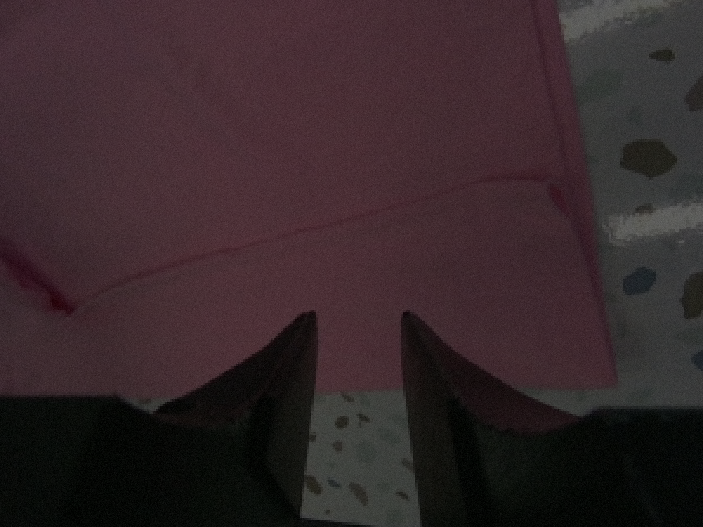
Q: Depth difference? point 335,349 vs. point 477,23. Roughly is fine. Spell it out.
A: nine centimetres
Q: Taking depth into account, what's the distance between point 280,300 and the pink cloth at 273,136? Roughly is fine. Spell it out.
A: eleven centimetres
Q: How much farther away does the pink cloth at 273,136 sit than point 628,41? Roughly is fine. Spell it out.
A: eight centimetres
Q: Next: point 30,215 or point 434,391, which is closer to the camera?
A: point 434,391
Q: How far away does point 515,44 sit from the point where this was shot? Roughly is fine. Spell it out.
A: twenty centimetres
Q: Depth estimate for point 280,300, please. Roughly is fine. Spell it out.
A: thirty centimetres
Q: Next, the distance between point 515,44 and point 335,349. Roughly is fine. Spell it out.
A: twenty centimetres
